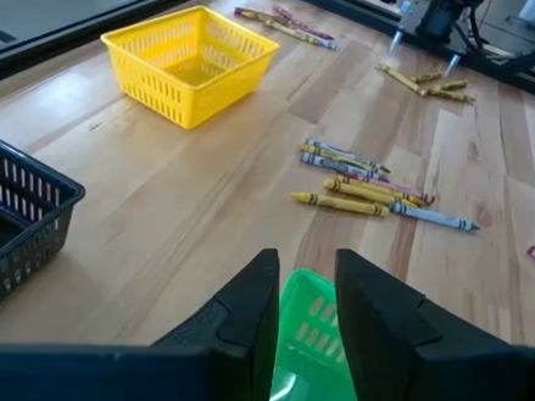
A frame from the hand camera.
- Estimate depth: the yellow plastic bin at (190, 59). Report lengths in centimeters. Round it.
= 47
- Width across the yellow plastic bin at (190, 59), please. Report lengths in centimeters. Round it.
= 13
